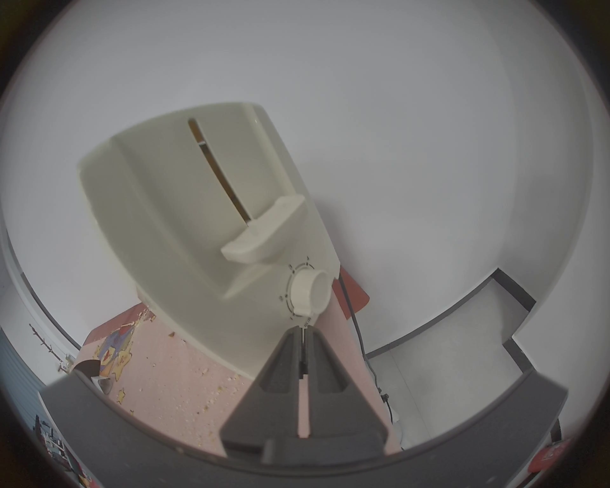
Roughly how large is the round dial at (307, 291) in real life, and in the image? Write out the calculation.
Actual span ≈ 3.1 cm
Endpoints: (300, 317), (315, 269)
Span in pixels = √((315 − 300)² + (317 − 269)²) = 50 px
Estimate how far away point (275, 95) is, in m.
0.18
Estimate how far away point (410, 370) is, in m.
0.58
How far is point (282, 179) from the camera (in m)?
0.10
